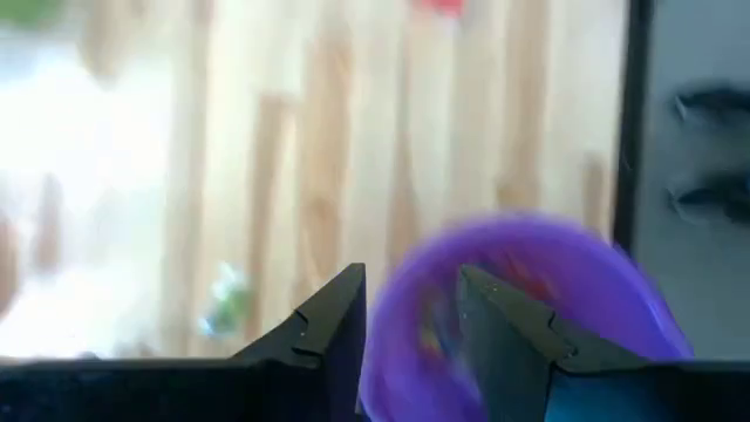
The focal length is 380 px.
Lateral offset, tool tip to the purple cup (m)?
Right by 0.123 metres
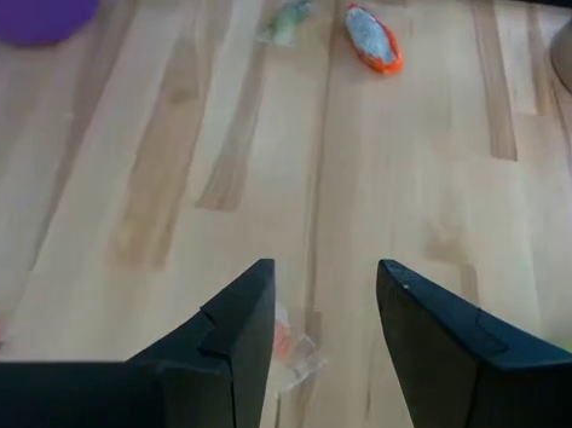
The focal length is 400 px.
Lateral offset, tool tip to the purple cup (m)?
Left by 0.228 metres
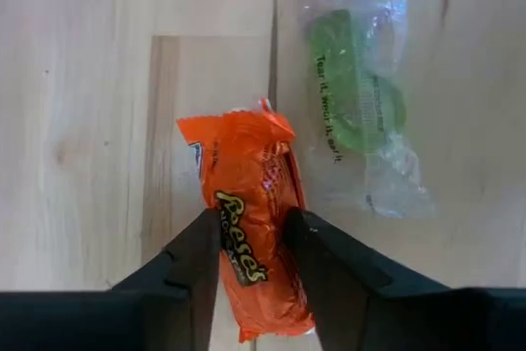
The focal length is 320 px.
Lateral offset, tool tip to the orange candy packet (m)?
Left by 0.009 metres
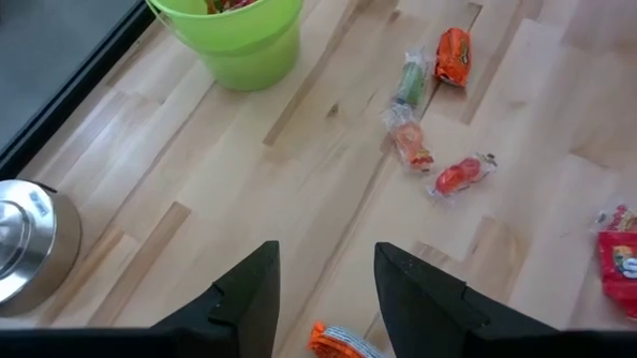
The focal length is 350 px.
Lateral offset, tool tip to the red packet at <617, 241> (m)?
Right by 0.246 metres
